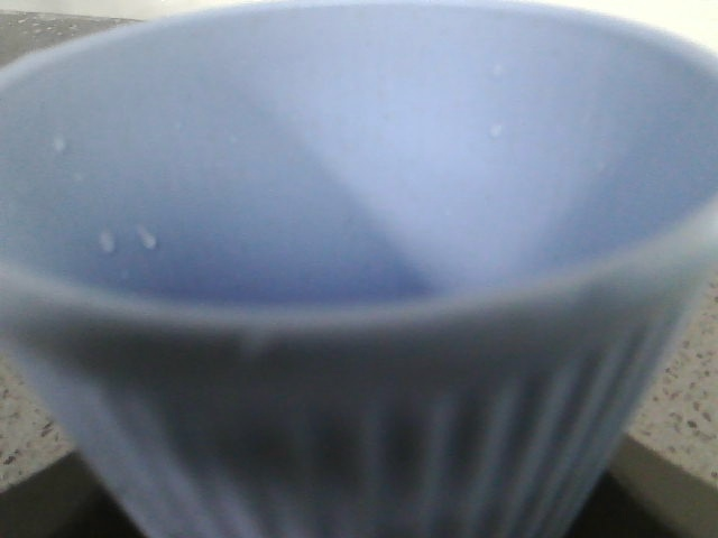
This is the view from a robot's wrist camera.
Under 29cm from the camera, the point at [369, 89]?
Answer:
Yes.
Under 22cm from the camera, the point at [618, 119]?
Answer:
Yes.
Under 5cm from the camera, the point at [622, 70]?
Answer:
No.
Under 10cm from the camera, the point at [287, 195]?
Answer:
No.
Under 29cm from the camera, the point at [254, 40]?
Answer:
Yes.
Under 9cm from the camera, the point at [589, 76]?
Answer:
No.
What is the distance between the camera and the point at [475, 196]? Answer in a sentence.
Answer:
The depth of the point at [475, 196] is 13cm.
